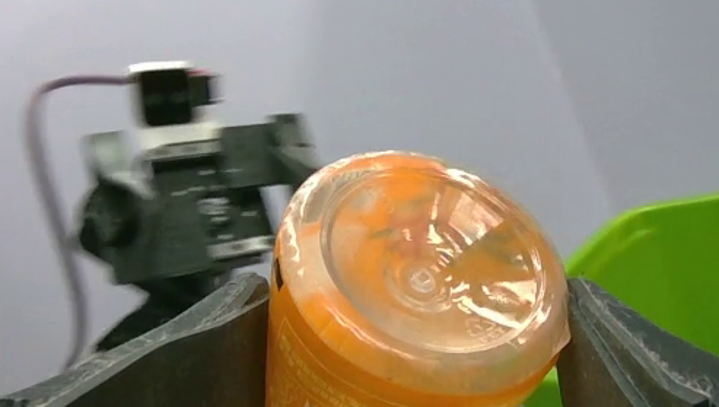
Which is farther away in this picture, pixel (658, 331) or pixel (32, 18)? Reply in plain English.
That's pixel (32, 18).
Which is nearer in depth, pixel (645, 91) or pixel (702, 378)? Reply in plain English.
Pixel (702, 378) is in front.
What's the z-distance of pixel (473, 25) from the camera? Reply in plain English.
About 100.7 cm.
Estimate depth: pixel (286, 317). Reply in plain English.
Roughly 11.5 cm.
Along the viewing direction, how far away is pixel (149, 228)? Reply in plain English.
Close to 40.7 cm.
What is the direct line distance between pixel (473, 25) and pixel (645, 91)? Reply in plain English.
Estimated: 28.8 cm.
